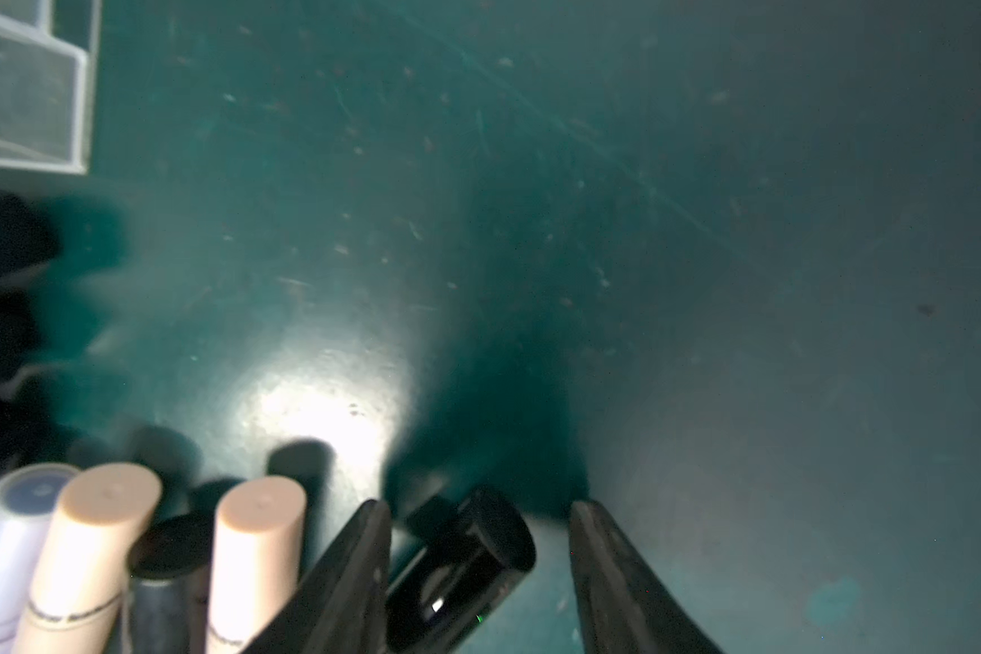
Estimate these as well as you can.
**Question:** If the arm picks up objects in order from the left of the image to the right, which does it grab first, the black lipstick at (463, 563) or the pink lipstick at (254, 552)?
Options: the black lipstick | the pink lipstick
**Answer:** the pink lipstick

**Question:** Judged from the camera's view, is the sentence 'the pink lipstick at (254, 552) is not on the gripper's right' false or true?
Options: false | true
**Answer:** true

